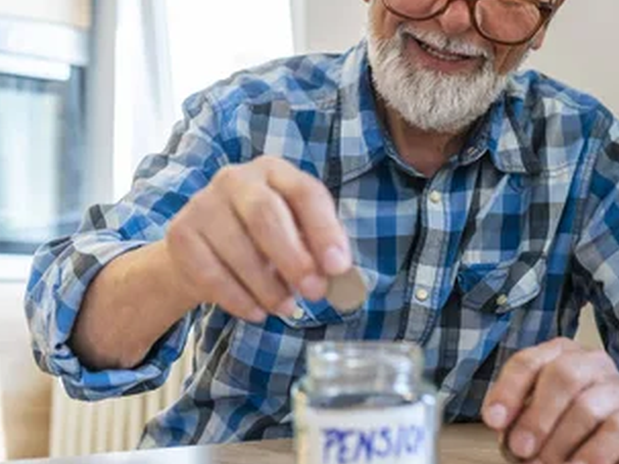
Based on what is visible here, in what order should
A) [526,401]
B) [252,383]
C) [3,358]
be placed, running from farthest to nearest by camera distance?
[3,358]
[252,383]
[526,401]

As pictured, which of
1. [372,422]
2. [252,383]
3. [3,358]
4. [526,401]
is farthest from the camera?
[3,358]

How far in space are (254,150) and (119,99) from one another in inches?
62.6

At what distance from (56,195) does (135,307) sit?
78.1 inches

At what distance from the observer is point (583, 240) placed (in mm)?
1369

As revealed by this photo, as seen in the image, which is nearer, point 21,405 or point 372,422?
point 372,422

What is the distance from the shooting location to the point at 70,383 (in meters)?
1.03

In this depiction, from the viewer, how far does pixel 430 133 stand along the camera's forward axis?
4.65ft

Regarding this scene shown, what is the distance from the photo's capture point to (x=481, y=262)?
1.34m

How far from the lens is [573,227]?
4.52 feet

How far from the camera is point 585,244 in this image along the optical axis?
137cm

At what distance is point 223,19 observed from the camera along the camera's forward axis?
9.26 ft

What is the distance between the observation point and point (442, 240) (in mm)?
1325

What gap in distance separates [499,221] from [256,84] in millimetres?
329

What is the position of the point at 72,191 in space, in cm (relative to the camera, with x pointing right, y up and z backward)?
(-60, 10, -292)

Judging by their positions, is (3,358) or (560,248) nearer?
(560,248)

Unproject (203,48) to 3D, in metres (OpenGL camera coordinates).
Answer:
(-0.26, 0.45, -2.85)

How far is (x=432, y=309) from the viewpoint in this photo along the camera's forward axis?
1.31 metres

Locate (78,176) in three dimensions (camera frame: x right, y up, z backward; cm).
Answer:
(-58, 14, -293)

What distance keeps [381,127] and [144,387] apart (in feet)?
1.55

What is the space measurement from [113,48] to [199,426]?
1739 millimetres

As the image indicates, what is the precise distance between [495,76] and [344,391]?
2.50 feet
